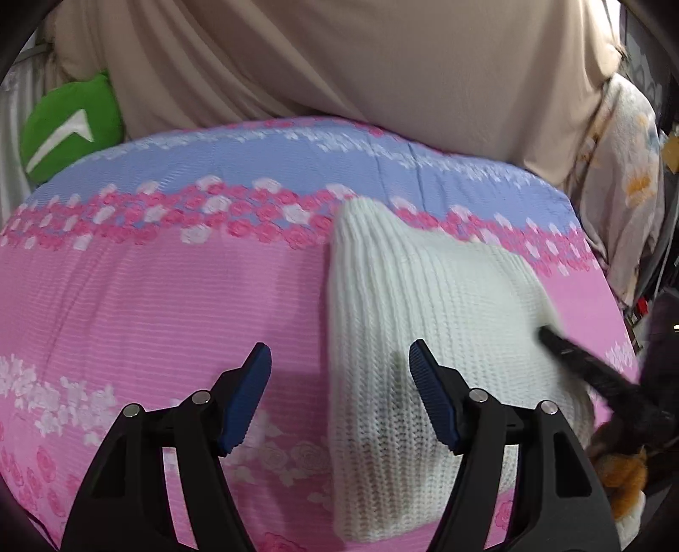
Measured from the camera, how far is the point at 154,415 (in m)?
0.063

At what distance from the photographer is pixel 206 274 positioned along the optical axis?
0.233 m

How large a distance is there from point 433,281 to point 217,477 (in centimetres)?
17.8

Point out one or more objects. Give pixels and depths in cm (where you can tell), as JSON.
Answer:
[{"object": "green cushion", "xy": [68, 128]}, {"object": "beige curtain", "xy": [340, 55], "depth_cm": 34.0}, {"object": "white ribbed knit garment", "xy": [446, 297], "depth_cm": 17.8}]

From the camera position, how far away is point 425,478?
0.105 m

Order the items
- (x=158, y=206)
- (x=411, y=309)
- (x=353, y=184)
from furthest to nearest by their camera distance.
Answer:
(x=353, y=184)
(x=158, y=206)
(x=411, y=309)

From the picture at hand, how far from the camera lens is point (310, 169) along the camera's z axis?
36.6 centimetres

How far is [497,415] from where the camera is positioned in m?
0.061

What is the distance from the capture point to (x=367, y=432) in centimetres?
12.5

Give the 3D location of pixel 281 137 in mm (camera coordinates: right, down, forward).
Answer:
(-96, -238, 389)

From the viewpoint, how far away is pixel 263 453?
15.1cm

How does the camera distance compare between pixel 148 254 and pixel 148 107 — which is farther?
pixel 148 107

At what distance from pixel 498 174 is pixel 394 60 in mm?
324

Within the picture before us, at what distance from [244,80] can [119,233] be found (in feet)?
1.299

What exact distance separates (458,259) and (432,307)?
2.71 inches

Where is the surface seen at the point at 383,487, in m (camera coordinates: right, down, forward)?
(0.024, 0.113, 0.106)

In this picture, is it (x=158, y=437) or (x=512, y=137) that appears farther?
(x=512, y=137)

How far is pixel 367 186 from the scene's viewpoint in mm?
365
